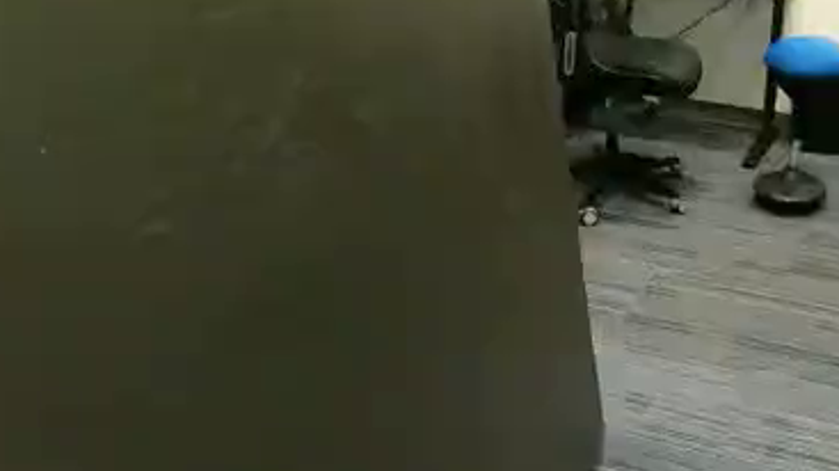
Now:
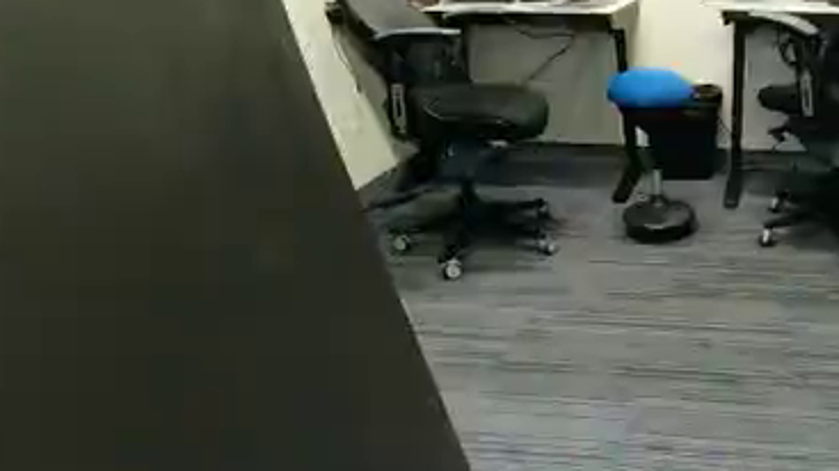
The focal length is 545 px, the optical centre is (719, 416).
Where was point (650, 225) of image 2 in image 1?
[778, 196]
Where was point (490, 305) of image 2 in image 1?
[623, 258]
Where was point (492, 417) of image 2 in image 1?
[618, 366]
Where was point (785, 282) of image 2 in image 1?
out of view
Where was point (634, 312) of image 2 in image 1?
[759, 284]
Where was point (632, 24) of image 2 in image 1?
out of view
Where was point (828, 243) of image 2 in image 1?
out of view
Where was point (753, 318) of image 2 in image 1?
out of view
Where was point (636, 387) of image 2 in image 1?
[758, 360]
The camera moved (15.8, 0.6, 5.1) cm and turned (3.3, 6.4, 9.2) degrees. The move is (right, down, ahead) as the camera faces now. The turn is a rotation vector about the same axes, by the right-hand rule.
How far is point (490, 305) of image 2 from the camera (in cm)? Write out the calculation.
Match in image 1: (623, 258)
Lens distortion: small
Without the rotation = (623, 258) rotated by (-3.3, -6.4, -9.2) degrees = (539, 310)
Parallax in x = 539 − 490 = 49 px
Pixels from centre = 539 − 719 = -180 px
Depth = (focal length × move right − pixels from centre × move ahead) ÷ parallax = (545 × 15.8 − (-180) × 5.1) ÷ 49 = (8611 − (-918)) ÷ 49 = 9529 ÷ 49 = 194.5 cm
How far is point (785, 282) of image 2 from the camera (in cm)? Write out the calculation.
Match in image 1: out of view, so can't triangulate
Estimated depth ≈ 207.1 cm
